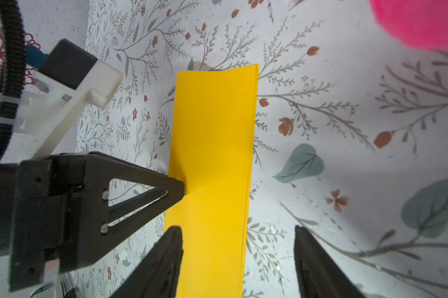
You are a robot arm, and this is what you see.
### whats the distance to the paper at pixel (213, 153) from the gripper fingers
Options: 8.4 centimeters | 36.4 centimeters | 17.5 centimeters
8.4 centimeters

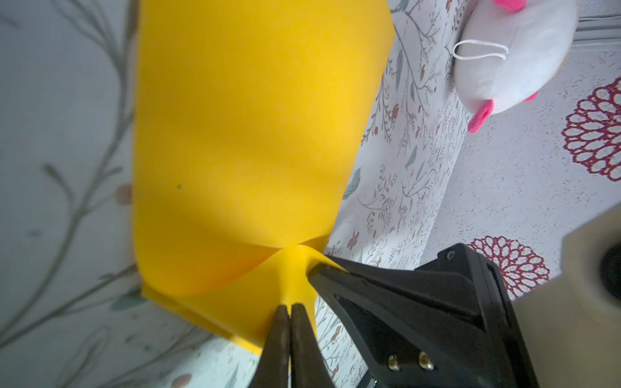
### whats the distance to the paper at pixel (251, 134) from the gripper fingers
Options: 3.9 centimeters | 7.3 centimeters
7.3 centimeters

